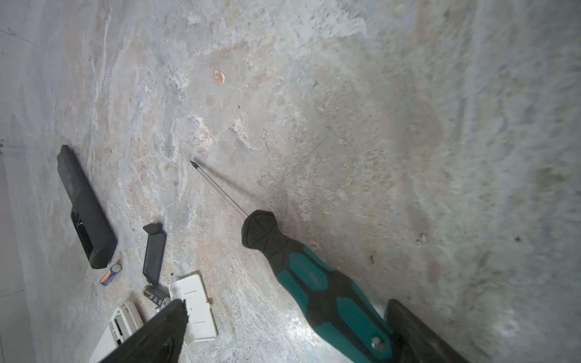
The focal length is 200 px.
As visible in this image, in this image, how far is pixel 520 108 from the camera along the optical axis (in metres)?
0.072

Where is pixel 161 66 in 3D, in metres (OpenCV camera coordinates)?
(-0.102, -0.104, 0.174)

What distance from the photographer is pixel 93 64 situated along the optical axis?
0.239 meters

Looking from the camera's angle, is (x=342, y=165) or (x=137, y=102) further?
(x=137, y=102)

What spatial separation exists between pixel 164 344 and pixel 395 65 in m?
0.139

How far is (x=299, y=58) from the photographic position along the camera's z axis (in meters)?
0.111

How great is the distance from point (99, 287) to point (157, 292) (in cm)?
15.7

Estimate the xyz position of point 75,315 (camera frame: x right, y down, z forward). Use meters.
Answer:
(-0.334, 0.183, 0.332)

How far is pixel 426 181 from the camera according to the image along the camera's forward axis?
8.6 centimetres

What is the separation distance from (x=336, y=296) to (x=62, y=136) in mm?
434

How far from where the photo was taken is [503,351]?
0.254 feet

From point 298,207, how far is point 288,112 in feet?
0.167

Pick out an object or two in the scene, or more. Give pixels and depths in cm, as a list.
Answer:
- green-handled screwdriver (314, 283): 9.0 cm

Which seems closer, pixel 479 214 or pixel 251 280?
pixel 479 214

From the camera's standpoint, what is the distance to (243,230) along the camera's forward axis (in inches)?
4.61

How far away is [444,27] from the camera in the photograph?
0.080 m

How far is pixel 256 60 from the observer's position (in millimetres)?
125

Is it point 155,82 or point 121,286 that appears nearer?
point 155,82
